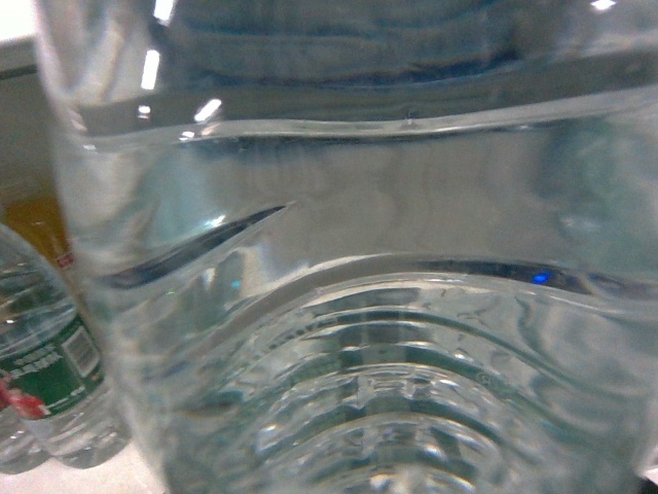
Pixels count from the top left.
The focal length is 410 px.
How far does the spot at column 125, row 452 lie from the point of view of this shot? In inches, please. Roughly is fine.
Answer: Estimated at 12 inches.
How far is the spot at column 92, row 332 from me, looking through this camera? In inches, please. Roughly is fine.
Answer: Approximately 11 inches.
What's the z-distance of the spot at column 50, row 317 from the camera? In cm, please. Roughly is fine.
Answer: I'd estimate 25 centimeters.
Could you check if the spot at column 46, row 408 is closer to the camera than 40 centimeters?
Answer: yes
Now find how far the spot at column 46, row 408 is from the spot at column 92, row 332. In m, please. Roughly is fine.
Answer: Somewhere around 0.05 meters.
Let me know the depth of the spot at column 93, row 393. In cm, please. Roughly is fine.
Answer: About 28 centimeters.
